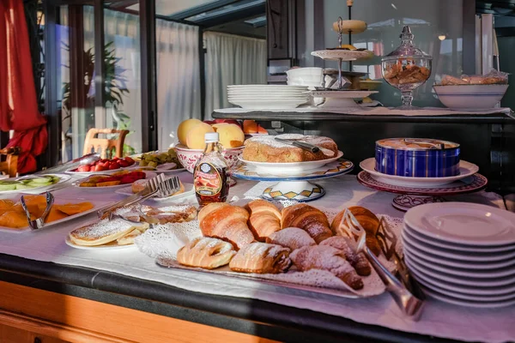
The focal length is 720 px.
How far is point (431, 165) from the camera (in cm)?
166.9
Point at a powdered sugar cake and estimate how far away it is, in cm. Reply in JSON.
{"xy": [286, 150], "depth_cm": 178.7}
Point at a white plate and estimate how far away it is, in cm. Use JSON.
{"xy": [418, 181], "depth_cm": 166.9}
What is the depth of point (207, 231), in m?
1.456
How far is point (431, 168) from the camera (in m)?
1.670
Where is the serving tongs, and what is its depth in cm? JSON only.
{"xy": [393, 285], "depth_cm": 122.2}
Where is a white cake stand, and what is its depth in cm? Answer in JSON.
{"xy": [294, 180], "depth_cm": 176.0}
